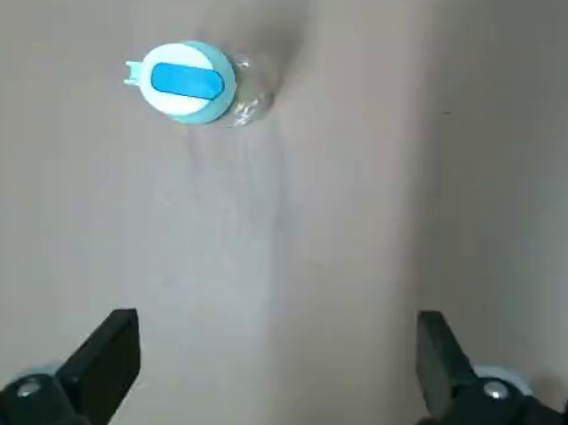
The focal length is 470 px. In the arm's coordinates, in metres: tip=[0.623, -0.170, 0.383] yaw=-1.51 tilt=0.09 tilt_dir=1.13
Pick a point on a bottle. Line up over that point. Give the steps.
Bottle: pixel (191, 80)
Spot straight below the gripper: (330, 180)
Gap right in the image: about -0.093 m
Gap up in the image: about 0.096 m
Image right, in the arm's axes = (cos(yaw), sin(yaw)) = (cos(-1.51), sin(-1.51)) = (0.061, -0.998)
Image up, in the arm's axes = (-sin(yaw), cos(yaw)) = (0.998, 0.061)
Move = gap right * image right + gap up * image up = -0.093 * (0.061, -0.998) + 0.096 * (0.998, 0.061) = (0.090, 0.099) m
New position = tip + move = (0.623, -0.170) + (0.090, 0.099) = (0.713, -0.071) m
Length of the move = sqrt(0.090^2 + 0.099^2) = 0.134 m
Lined up before the move (within 0.02 m)? 0.134 >= 0.02, so no
